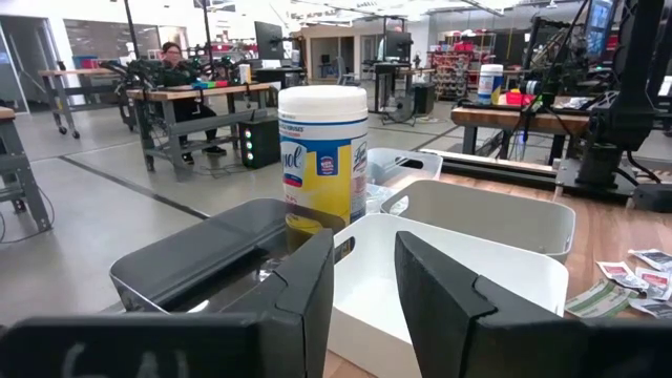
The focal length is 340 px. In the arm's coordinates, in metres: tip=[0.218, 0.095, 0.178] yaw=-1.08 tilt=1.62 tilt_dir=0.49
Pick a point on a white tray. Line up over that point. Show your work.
White tray: at (370, 339)
Where the gripper would land: below the picture
Offset right in the picture ≈ 0.014 m
Offset up in the picture ≈ 0.118 m
Picture right, in the arm's axes = (cos(yaw), sin(yaw)) = (cos(-1.08), sin(-1.08)) = (0.471, -0.882)
Picture up, in the arm's axes = (-sin(yaw), cos(yaw)) = (0.882, 0.471)
Move = offset right × picture right + offset up × picture up = 0.014 × (0.471, -0.882) + 0.118 × (0.882, 0.471) = (0.111, 0.043) m
New position = tip + move = (0.218, 0.095) + (0.111, 0.043) = (0.329, 0.138) m
Distance to move = √(0.111² + 0.043²) = 0.119 m
Already lined up (within 0.02 m)? 0.119 ≥ 0.02, so no
